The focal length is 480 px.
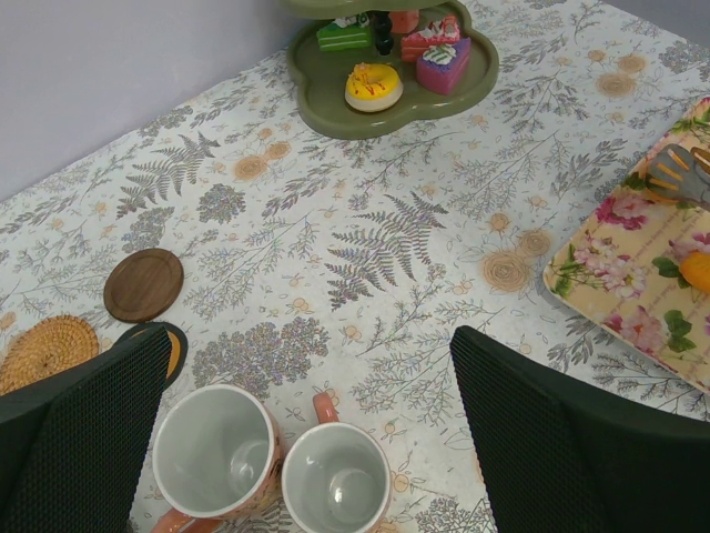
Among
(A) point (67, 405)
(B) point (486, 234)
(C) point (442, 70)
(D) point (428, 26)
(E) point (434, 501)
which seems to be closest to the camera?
(A) point (67, 405)

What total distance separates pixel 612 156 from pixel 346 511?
0.427 meters

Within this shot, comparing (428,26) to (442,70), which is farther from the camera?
(428,26)

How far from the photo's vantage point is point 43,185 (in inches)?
23.68

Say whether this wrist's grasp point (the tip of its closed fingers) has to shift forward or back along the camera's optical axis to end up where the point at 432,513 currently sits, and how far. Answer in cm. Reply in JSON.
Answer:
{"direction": "forward", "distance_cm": 20.4}

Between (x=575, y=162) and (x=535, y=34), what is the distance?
22.1 cm

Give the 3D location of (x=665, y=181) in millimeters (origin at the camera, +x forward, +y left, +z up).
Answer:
(447, -277, 76)

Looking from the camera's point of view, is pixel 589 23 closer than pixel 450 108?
No

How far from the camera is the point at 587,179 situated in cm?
49.4

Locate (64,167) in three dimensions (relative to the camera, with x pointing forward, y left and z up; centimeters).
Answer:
(61.5, 39.3, 13.5)

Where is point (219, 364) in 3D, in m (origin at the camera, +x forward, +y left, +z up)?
(0.436, 0.127, -0.092)

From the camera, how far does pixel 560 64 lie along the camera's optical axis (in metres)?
0.587

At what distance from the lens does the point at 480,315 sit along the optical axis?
431mm

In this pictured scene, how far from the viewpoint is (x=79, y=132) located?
0.600m

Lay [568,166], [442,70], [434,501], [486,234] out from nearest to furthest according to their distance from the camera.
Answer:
[434,501], [486,234], [568,166], [442,70]

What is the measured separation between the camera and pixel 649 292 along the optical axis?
418 millimetres

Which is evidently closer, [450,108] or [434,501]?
[434,501]

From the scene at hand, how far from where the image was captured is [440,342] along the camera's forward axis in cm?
42.2

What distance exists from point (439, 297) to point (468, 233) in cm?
7.6

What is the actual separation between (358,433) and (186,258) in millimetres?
299

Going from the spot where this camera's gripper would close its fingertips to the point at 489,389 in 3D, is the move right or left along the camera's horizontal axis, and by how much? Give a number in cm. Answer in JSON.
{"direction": "right", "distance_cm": 4.7}

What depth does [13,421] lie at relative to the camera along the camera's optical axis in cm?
6.9

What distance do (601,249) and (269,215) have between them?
1.080ft

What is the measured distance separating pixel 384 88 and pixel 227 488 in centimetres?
44.9

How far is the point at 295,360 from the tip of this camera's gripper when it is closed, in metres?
0.291

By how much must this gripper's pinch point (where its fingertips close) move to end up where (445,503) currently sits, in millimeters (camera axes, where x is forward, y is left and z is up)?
(206, -80, -155)

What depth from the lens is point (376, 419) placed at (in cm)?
39.3
